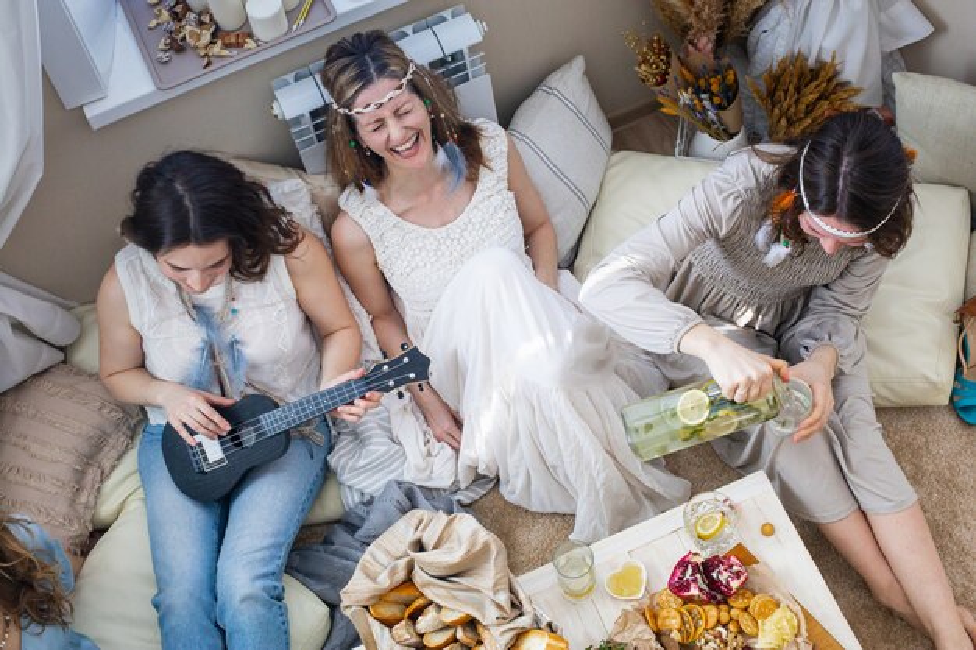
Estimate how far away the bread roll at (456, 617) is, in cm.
178.7
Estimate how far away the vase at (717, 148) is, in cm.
265.4
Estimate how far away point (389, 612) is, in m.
1.811
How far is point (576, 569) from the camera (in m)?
1.876
